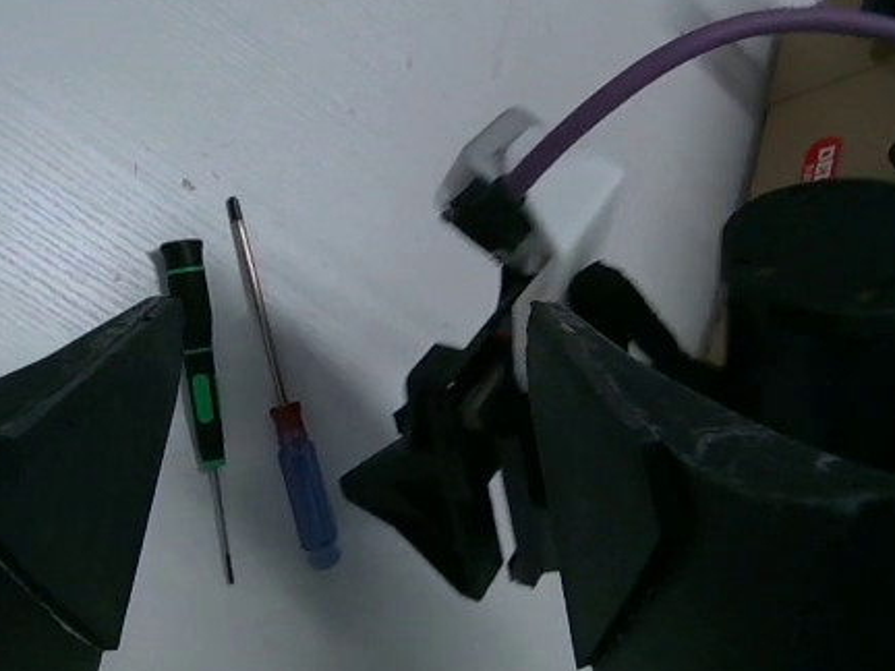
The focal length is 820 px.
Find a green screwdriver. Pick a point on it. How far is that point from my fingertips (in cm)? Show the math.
Where the fingertips would meet: pixel (351, 319), depth ≈ 14.9 cm
Green screwdriver: pixel (185, 280), depth ≈ 35.3 cm
Ahead = object depth − fingertip depth = 35.3 − 14.9 = 20.4 cm
Right of the fingertips ≈ -7.9 cm
Down from the fingertips ≈ 0.6 cm
Total distance = √(ahead² + right² + down²) = √(20.4² + (-7.9)² + 0.6²) = 21.9 cm
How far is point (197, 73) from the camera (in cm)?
39.0
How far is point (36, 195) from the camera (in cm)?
33.9
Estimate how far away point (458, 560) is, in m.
0.30
